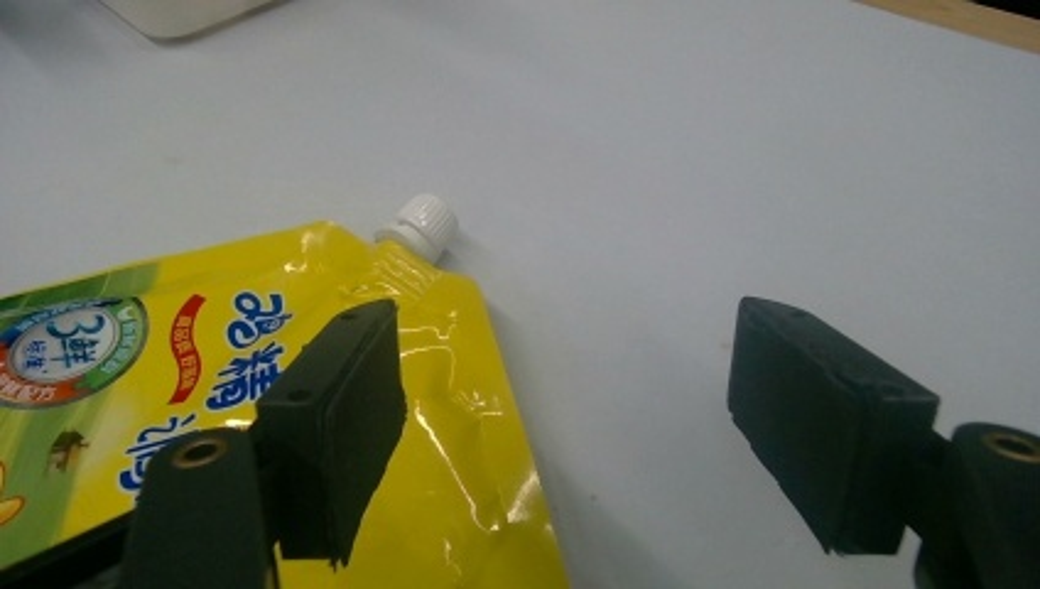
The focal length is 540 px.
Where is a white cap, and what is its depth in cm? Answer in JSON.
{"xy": [420, 227], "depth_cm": 17.3}
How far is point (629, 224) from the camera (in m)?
0.202
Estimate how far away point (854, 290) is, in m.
0.179
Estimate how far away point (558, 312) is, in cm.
17.8
